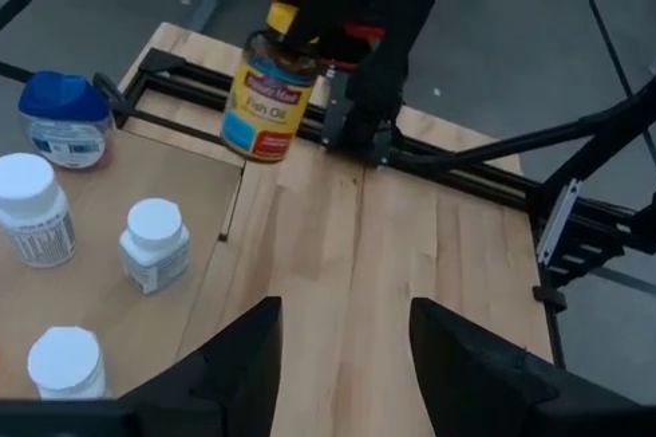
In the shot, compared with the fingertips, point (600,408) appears lower.
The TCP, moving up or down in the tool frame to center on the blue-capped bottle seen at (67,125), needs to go 26 mm up.
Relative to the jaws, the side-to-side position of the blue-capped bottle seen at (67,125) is 226 mm left.
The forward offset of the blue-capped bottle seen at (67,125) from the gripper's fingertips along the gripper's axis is 291 mm.
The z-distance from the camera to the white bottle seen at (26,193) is 300 mm.
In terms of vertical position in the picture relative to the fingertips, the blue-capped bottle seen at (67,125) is further up.
